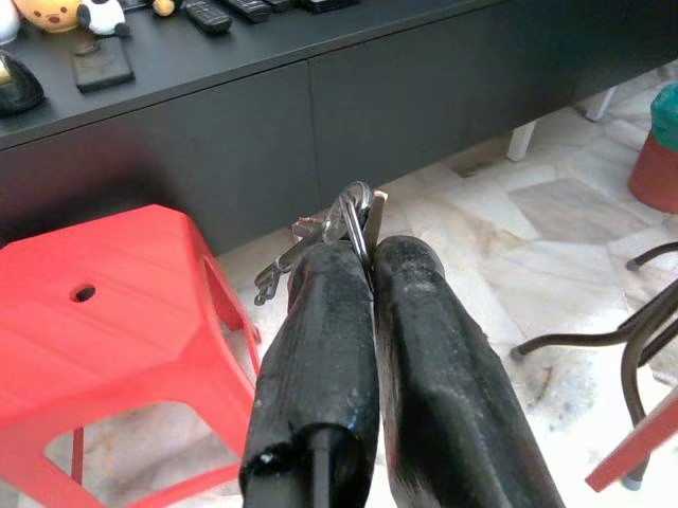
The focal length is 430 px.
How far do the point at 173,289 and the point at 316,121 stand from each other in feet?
1.188

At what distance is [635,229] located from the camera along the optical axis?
118.0 cm

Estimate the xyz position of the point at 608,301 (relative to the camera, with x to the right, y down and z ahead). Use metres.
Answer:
(0.638, 0.125, 1.010)

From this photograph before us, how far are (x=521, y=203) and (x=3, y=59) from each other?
1222mm

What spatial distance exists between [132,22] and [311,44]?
34.4cm

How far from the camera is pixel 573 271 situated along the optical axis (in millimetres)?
1078

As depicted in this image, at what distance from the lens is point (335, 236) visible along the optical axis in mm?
98

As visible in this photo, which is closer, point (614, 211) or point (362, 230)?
point (362, 230)

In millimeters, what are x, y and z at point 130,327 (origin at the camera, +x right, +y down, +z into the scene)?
(-242, 91, 492)

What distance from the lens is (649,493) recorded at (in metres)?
0.729

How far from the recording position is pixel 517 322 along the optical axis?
97.9 centimetres

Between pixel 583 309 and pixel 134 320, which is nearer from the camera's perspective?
pixel 134 320

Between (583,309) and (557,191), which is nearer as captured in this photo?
(583,309)

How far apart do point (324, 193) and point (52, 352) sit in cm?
50.5

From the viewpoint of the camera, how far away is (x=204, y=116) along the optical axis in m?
0.621

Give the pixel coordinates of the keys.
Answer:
(317,238)

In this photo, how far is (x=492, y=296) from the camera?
1.032 meters

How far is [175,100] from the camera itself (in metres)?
0.592
